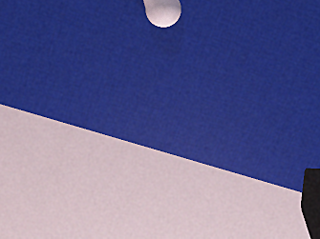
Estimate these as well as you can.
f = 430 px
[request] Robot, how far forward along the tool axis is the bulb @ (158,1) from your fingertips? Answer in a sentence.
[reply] Counting only the direction the gripper points, the bulb @ (158,1) is ahead of the jaw tips by 10 in.
